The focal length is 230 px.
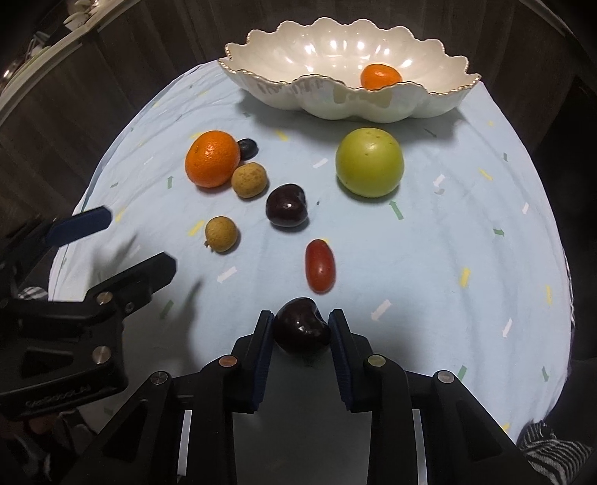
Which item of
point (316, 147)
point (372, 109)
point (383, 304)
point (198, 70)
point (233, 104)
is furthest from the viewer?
point (198, 70)

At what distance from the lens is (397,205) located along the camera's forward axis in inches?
6.05

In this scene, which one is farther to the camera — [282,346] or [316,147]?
[316,147]

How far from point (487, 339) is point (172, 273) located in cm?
19.2

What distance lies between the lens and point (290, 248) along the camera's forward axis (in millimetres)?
148

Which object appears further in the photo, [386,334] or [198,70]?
[198,70]

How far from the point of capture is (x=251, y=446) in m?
0.094

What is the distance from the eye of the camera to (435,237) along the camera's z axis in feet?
0.455

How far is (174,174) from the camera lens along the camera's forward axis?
0.195 meters

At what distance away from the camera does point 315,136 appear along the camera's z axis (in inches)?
7.67

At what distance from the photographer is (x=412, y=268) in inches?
5.19

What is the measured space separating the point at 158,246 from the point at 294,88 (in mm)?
157

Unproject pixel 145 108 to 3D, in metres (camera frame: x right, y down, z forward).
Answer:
(-0.254, -0.228, 0.281)

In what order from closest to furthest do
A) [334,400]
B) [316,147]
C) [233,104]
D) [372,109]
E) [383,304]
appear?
1. [334,400]
2. [383,304]
3. [372,109]
4. [316,147]
5. [233,104]

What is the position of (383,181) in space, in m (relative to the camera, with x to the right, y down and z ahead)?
(0.053, -0.038, 0.137)

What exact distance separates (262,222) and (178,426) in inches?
5.19

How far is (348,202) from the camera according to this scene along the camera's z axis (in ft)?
0.524

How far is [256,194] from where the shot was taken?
0.550 feet

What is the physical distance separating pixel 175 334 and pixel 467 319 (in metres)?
0.186

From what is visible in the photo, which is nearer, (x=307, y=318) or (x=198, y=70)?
(x=307, y=318)

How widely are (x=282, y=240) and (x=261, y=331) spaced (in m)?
0.070

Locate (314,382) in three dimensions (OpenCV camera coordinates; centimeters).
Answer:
(0.8, 7.5, 11.0)

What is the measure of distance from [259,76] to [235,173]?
3.13 inches
